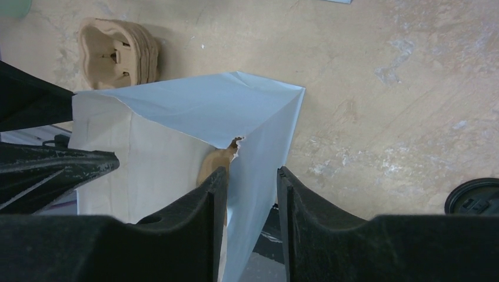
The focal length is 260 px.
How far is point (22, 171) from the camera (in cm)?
13.2
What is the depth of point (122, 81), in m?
0.39
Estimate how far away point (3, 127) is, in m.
0.16
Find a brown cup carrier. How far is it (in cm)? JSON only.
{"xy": [118, 45], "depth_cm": 39.8}
